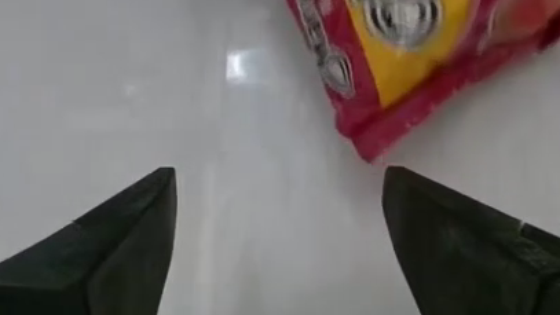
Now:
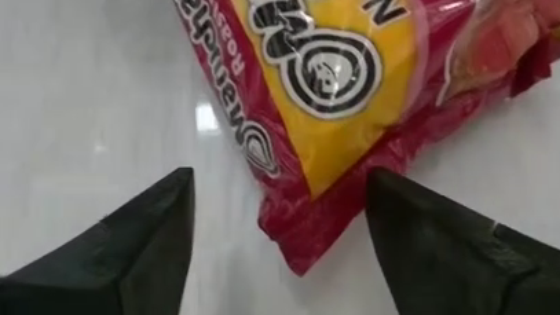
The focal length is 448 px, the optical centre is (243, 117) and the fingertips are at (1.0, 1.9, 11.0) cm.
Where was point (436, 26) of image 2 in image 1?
out of view
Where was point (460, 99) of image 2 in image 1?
[496, 50]
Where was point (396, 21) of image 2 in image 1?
out of view
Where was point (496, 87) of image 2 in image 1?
[526, 43]
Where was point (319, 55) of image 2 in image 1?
[395, 2]
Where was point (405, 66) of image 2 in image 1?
[460, 17]
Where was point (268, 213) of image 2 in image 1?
[343, 118]
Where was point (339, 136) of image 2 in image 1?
[404, 66]
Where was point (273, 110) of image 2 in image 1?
[355, 42]
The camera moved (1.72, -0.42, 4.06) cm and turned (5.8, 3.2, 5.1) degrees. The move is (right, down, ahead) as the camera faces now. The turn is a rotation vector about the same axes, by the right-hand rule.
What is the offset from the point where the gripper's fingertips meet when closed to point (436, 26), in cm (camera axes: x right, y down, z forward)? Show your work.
Same point in image 1: out of view, so can't triangulate
Estimated depth ≈ 10.4 cm
Right of the camera = (x - centre x) × depth / focal length = (436 - 243) × 10.4 / 448 = 4.5 cm
Down from the camera = (y - centre y) × depth / focal length = (26 - 117) × 10.4 / 448 = -2.1 cm
Offset = (right, down, depth) - fingertips = (4.5, -2.1, 10.4) - (1.0, 1.9, 11.0) = (3.5, -4.0, -0.6) cm
Is that point where the fingertips would close? no
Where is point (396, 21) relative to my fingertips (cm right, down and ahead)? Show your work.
Same point in image 1: out of view, so can't triangulate
Estimated depth ≈ 10.4 cm
Right of the camera = (x - centre x) × depth / focal length = (396 - 243) × 10.4 / 448 = 3.6 cm
Down from the camera = (y - centre y) × depth / focal length = (21 - 117) × 10.4 / 448 = -2.2 cm
Offset = (right, down, depth) - fingertips = (3.6, -2.2, 10.4) - (1.0, 1.9, 11.0) = (2.6, -4.1, -0.6) cm
Is that point where the fingertips would close? no
